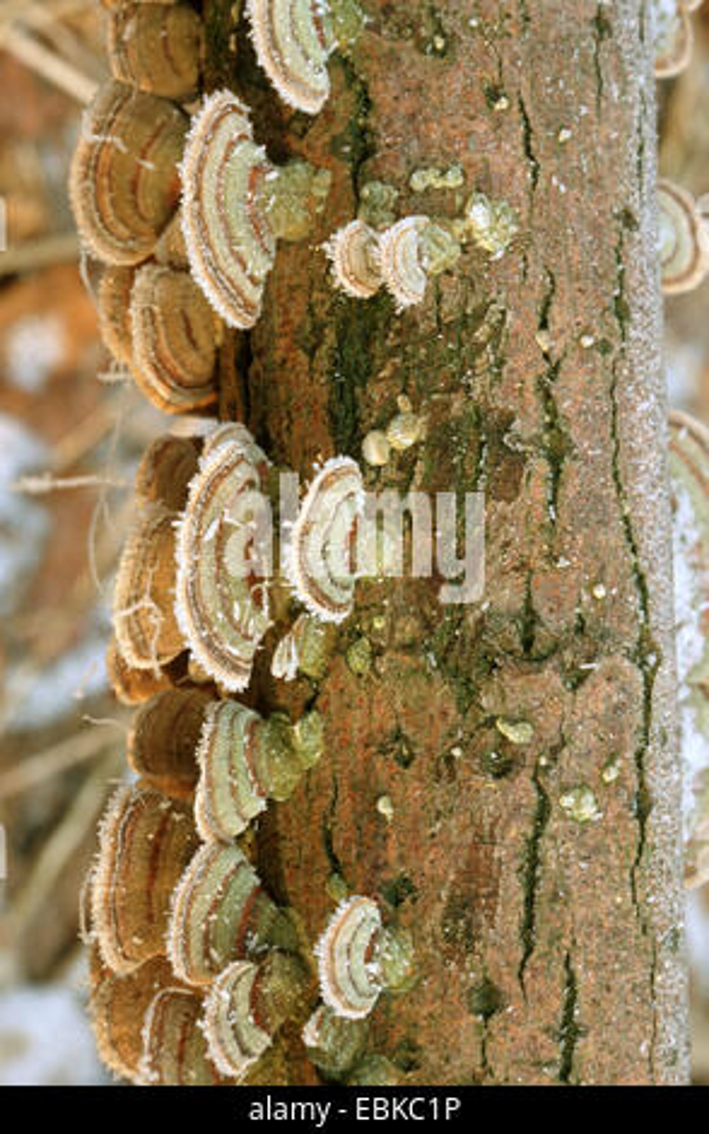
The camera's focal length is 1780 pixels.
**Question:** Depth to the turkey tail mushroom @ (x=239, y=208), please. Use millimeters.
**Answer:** 273mm.

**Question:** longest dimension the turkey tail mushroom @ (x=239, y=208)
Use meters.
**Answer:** Around 0.036m long.

